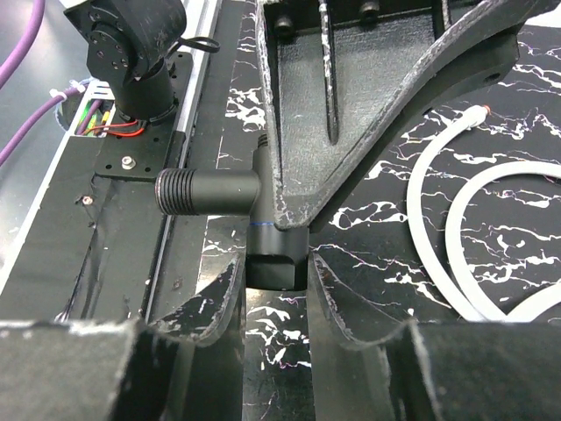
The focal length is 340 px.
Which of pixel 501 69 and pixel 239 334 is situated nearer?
pixel 239 334

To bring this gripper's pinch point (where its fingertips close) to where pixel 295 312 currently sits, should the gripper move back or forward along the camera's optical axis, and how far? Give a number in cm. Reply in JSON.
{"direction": "forward", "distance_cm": 15.5}

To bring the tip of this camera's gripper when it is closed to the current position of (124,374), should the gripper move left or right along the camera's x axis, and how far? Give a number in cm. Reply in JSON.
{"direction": "left", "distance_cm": 1.6}

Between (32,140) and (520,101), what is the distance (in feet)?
1.99

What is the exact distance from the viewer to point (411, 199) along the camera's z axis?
361mm

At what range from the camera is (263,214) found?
131 mm

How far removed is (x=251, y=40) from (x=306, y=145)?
0.42m

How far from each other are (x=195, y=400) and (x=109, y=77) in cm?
32.9

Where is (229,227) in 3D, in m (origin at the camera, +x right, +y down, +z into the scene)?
(-0.054, 0.013, 0.339)

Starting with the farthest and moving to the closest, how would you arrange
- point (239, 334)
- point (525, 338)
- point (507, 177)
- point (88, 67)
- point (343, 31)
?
point (507, 177)
point (88, 67)
point (343, 31)
point (239, 334)
point (525, 338)

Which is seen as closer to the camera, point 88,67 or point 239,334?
point 239,334

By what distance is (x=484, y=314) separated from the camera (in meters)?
0.29

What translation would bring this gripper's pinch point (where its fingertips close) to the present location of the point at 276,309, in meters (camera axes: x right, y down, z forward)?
(-0.005, 0.065, 0.155)

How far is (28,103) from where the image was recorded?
393 millimetres

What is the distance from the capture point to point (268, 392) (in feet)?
0.89

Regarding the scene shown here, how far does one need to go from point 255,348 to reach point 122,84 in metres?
0.27

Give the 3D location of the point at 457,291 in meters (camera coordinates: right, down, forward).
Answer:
(0.157, 0.070, 0.310)

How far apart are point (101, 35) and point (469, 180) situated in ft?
1.28

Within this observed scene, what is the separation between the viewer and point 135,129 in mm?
375

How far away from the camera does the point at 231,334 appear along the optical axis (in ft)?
0.28

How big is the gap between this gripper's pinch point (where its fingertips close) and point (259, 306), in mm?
169

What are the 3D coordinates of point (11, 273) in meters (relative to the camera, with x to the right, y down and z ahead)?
(-0.239, 0.052, 0.298)

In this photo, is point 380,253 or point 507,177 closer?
point 380,253

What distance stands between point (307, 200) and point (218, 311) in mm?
53

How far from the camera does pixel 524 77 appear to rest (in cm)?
48.6

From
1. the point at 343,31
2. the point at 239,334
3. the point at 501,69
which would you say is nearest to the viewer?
the point at 239,334

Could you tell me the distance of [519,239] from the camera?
1.171 ft
